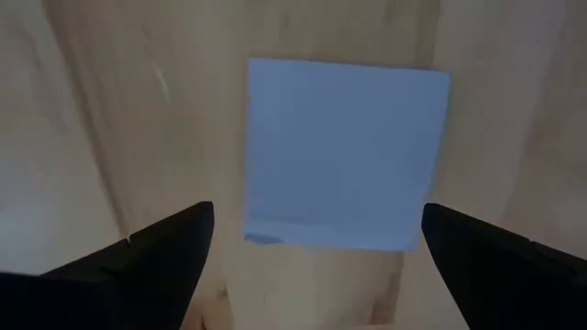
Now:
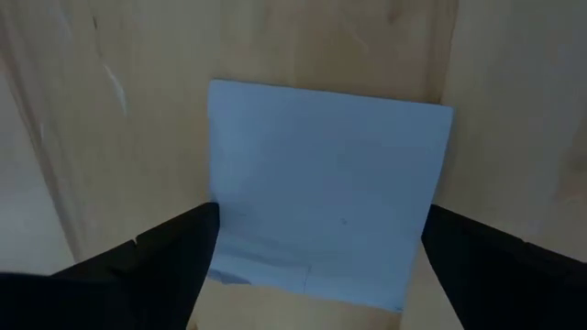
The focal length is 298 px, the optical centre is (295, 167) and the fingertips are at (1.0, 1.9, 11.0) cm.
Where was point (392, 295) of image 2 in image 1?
[403, 240]
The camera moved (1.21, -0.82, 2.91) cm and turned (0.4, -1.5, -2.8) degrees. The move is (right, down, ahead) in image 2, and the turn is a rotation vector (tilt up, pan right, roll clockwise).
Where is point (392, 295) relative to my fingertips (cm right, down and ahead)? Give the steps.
Same point in image 1: (403, 240)
Lens distortion: small
Without the rotation = (403, 240) rotated by (-0.4, 1.5, 2.8) degrees = (408, 248)
Shift in y = 248 - 295 = -47 px
Pixels from centre = 248 - 167 = 81 px
Depth = (focal length · move down - pixels from centre · move ahead) / shift = (298 · (-0.82) - 81 · 2.91) / (-47) = (-244.36 - 235.71) / (-47) = -480.07 / (-47) = 10.2 cm
Right of the camera = (x - centre x) · depth / focal length = (392 - 295) · 10.2 / 298 = 3.3 cm
Down from the camera = (y - centre y) · depth / focal length = (295 - 167) · 10.2 / 298 = 4.4 cm
Offset = (right, down, depth) - fingertips = (3.3, 4.4, 10.2) - (1.0, 1.9, 11.0) = (2.3, 2.5, -0.8) cm
Between the fingers? no
